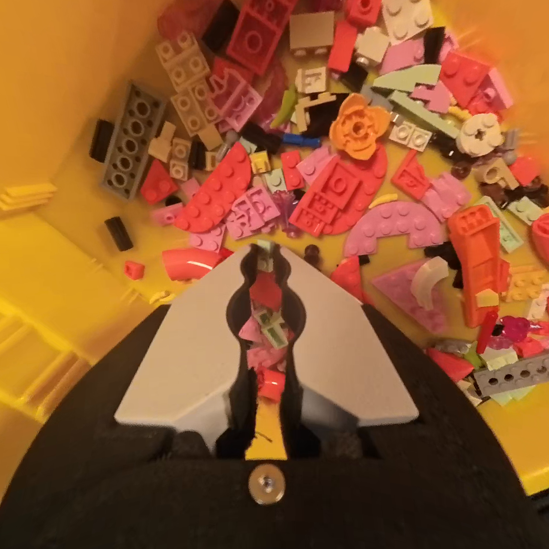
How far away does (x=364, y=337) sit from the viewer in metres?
0.085

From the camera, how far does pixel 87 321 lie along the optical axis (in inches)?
5.27

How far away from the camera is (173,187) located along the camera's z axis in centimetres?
13.8

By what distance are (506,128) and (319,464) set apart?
0.152 meters

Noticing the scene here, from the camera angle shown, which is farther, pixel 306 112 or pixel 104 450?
pixel 306 112

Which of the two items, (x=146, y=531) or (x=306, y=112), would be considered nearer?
(x=146, y=531)

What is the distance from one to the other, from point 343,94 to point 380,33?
2.2 centimetres

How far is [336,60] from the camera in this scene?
0.116 meters

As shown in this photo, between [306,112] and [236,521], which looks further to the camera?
[306,112]

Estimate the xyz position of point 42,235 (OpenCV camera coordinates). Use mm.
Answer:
(-111, -18, 143)

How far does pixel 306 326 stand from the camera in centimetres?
8.8

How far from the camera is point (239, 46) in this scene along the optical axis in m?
0.116

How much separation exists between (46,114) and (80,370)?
0.315ft

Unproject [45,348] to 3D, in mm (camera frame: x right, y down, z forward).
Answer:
(-88, 29, 115)

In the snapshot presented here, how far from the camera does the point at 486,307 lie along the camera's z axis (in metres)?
0.161

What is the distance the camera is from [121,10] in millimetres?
97

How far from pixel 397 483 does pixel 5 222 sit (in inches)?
6.81

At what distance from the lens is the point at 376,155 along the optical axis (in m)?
0.132

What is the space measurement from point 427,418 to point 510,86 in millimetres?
125

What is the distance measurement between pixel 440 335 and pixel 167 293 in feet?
0.514

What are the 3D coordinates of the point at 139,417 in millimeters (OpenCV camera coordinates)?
(-29, 30, 63)
